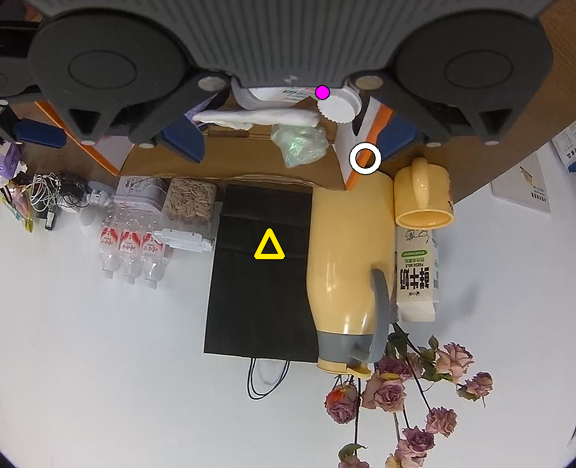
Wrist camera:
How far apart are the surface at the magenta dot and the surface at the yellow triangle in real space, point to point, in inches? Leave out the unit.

13.2

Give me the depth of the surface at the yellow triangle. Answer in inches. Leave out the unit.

20.0

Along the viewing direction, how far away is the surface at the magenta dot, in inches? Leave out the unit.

8.6

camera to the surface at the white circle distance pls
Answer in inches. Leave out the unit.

9.6

